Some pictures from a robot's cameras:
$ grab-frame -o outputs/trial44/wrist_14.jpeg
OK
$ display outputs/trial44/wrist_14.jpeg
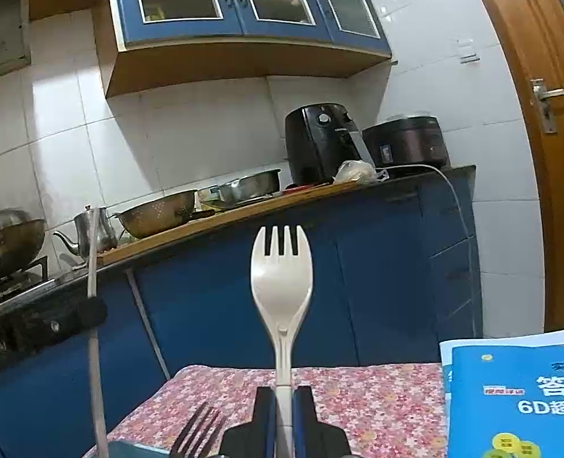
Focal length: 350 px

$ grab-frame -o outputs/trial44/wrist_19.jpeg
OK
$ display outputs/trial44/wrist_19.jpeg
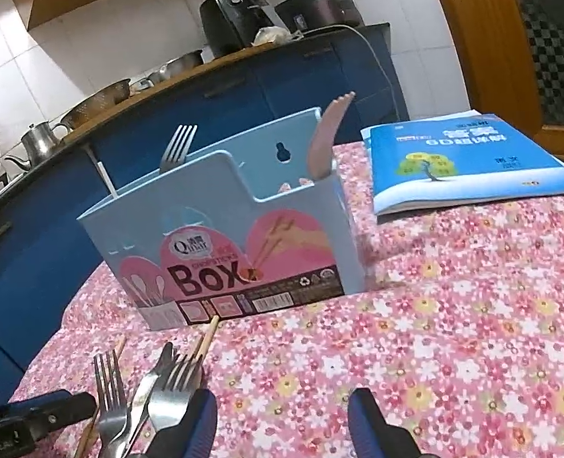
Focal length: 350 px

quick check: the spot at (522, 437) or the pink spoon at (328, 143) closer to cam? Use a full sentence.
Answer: Between the pink spoon at (328, 143) and the spot at (522, 437), the nearer to the camera turns out to be the spot at (522, 437).
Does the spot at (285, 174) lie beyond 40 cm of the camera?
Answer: No.
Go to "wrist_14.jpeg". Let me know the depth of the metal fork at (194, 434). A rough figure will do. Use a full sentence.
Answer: The metal fork at (194, 434) lies at roughly 16 cm from the camera.
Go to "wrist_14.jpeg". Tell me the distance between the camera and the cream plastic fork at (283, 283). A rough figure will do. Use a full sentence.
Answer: The range from the camera to the cream plastic fork at (283, 283) is 15 cm.
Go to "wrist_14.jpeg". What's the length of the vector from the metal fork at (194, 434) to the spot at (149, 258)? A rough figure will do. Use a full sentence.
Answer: The metal fork at (194, 434) and the spot at (149, 258) are 47 cm apart.
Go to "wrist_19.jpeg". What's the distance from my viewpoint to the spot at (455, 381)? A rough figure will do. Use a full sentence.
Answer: The spot at (455, 381) sits 13 cm from the camera.
